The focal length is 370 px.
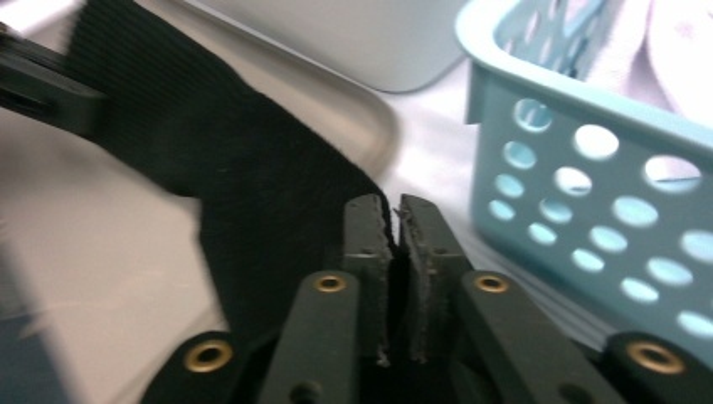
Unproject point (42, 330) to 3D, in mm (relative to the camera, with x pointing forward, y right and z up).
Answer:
(148, -128, -52)

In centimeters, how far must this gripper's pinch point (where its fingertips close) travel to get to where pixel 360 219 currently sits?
2.2

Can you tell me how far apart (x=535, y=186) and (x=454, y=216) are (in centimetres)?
5.0

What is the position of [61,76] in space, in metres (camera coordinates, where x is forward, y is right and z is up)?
(0.160, -0.129, 0.056)

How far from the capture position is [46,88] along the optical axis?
15.3 cm

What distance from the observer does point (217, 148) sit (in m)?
0.17

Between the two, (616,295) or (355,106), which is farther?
(355,106)

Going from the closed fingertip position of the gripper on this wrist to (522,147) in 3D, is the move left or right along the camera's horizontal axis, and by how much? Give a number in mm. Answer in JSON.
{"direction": "right", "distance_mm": 36}

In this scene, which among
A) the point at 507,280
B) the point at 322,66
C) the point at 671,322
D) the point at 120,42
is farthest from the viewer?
the point at 322,66

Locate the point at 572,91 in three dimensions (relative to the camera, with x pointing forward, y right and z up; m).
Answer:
(0.074, 0.044, 0.023)

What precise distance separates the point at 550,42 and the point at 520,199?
2.22 inches

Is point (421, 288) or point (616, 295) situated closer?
point (421, 288)

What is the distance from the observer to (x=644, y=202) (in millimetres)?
83

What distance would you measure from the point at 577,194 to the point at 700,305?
0.136 ft

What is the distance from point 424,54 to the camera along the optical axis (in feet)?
0.58

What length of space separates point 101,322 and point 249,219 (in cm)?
7.3

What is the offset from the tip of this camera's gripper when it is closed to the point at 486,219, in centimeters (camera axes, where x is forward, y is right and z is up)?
(2.5, 4.1, 0.2)

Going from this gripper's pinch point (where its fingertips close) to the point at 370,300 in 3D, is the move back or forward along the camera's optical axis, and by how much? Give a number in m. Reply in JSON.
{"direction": "back", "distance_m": 0.036}

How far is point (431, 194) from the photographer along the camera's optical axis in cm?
16.1

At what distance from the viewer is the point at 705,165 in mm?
67

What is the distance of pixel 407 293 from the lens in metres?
0.09

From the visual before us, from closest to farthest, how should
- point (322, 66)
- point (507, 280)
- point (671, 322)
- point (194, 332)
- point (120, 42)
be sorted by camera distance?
point (507, 280) → point (671, 322) → point (194, 332) → point (120, 42) → point (322, 66)

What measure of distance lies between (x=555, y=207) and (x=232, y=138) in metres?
0.14

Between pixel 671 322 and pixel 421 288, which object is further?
pixel 671 322

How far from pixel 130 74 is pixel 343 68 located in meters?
0.10

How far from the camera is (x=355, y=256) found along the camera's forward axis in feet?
0.25

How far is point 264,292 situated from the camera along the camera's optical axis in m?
0.12
